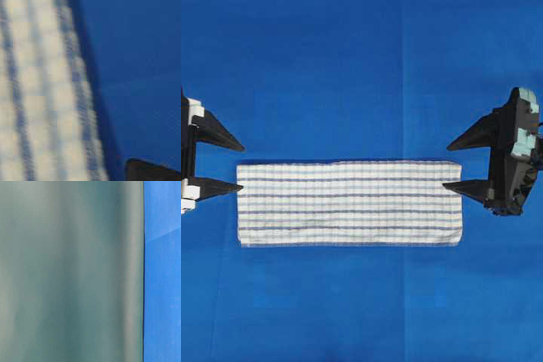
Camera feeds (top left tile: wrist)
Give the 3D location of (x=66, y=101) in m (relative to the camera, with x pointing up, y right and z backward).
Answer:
(-0.004, -0.010, -0.254)

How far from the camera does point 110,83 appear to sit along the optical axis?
26.0 cm

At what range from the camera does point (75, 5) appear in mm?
278

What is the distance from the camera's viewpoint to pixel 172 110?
0.25m

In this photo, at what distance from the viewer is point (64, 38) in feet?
0.88

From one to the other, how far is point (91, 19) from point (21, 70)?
0.04 meters

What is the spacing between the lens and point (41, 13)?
0.27 metres

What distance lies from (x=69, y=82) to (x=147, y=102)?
34 mm

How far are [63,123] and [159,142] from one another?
0.04 m

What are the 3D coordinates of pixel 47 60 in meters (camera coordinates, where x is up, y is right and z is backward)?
(0.013, -0.019, -0.264)

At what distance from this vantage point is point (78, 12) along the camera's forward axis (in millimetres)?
276

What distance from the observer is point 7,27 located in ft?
0.89

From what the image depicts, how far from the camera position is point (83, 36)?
27.0 cm

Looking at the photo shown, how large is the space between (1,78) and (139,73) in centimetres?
6.0

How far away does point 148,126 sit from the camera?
0.25 m

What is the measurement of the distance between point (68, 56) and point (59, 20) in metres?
0.02

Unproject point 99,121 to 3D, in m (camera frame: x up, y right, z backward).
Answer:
(-0.013, 0.004, -0.252)

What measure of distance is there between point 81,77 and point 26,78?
24 mm
